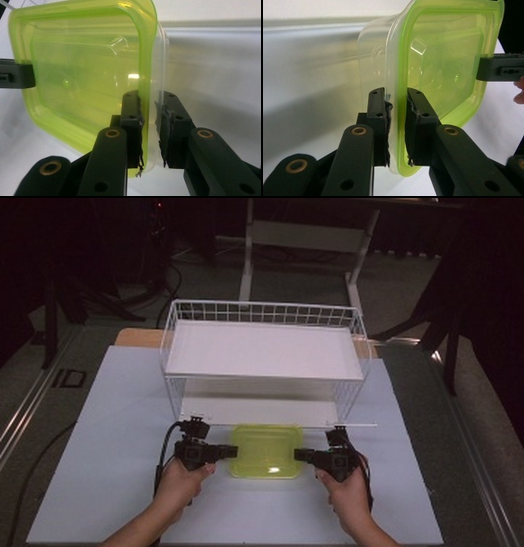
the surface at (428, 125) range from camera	3 inches
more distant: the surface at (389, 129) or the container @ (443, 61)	the container @ (443, 61)
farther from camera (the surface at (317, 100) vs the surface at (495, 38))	the surface at (495, 38)
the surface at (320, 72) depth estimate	6 inches
